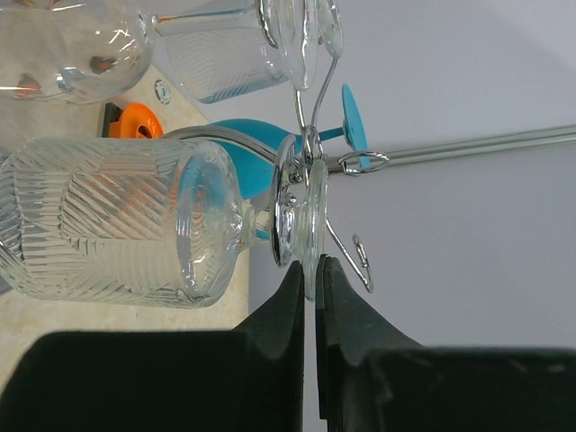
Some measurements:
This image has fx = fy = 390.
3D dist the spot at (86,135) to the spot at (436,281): 724 mm
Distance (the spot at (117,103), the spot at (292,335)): 573 mm
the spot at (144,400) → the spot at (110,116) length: 577 mm
